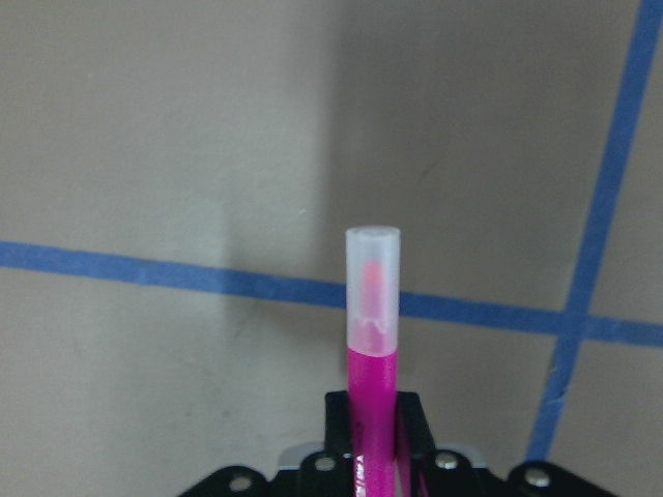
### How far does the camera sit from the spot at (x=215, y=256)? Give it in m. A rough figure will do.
~0.18 m

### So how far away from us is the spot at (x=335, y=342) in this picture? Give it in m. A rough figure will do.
~0.19 m

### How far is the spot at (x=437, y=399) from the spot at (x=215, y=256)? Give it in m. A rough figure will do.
~0.11 m

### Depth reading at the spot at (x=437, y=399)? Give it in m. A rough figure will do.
~0.20 m

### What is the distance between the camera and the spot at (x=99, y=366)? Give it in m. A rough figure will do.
~0.19 m

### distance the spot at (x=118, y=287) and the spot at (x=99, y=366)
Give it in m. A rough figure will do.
~0.03 m

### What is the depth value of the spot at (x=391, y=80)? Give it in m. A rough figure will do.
~0.17 m

